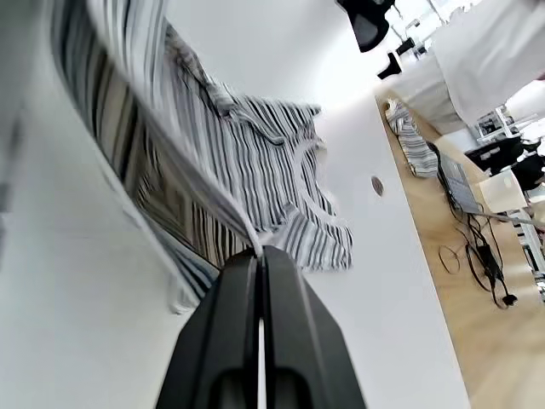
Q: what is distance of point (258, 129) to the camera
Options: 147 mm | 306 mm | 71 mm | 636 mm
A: 306 mm
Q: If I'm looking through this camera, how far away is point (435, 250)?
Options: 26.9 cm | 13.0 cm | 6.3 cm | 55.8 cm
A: 55.8 cm
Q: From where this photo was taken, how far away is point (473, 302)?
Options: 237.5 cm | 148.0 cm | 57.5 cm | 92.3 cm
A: 57.5 cm
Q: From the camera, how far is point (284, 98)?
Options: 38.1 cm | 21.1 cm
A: 38.1 cm
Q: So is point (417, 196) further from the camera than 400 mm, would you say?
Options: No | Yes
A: Yes
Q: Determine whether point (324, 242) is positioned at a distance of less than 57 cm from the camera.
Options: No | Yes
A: Yes
